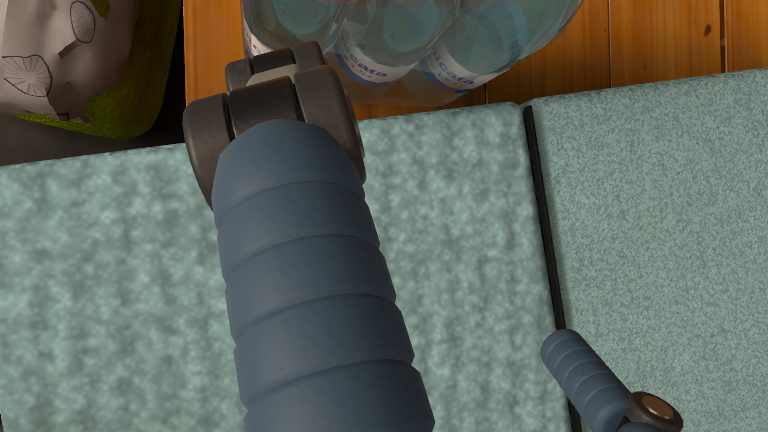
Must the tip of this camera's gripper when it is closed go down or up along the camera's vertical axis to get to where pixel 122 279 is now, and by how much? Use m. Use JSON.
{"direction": "down", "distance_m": 0.028}

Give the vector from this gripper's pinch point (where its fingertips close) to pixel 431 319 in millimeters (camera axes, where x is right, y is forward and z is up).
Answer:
(58, 411, -79)

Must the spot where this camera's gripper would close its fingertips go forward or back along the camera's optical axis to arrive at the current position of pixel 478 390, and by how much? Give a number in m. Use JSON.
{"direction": "forward", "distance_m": 0.425}

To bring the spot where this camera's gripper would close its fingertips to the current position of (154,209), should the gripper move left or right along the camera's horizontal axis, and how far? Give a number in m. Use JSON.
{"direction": "left", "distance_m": 0.206}

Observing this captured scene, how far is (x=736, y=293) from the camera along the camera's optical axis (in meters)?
0.682

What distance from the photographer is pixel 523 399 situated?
613 millimetres

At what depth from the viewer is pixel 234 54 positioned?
0.694 meters

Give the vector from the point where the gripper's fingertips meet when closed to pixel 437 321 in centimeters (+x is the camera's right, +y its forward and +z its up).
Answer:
(6.4, 41.3, -8.2)

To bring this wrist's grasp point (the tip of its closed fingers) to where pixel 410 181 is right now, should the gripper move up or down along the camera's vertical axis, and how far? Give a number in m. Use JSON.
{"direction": "up", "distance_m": 0.067}

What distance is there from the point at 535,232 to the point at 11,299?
517mm

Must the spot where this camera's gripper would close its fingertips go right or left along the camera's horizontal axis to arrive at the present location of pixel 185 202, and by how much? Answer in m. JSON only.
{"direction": "left", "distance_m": 0.180}

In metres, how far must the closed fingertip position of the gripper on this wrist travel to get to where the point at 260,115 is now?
0.122

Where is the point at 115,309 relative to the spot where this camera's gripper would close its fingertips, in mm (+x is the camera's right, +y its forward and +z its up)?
(-238, 330, -55)

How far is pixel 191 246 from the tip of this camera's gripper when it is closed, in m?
0.389

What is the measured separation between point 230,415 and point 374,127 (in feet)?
1.043

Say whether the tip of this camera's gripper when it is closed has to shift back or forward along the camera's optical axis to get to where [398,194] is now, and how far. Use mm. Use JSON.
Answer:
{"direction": "forward", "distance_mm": 402}

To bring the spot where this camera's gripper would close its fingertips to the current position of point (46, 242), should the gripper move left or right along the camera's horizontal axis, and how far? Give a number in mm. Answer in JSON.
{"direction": "left", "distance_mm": 292}

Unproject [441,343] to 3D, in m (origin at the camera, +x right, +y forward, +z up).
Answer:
(0.061, 0.587, -0.136)

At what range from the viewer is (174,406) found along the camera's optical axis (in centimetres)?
51.6
